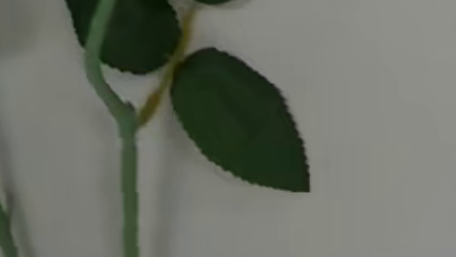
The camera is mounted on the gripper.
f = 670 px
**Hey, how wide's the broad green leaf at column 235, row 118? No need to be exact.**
0.03m

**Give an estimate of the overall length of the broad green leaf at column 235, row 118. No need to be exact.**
0.06m

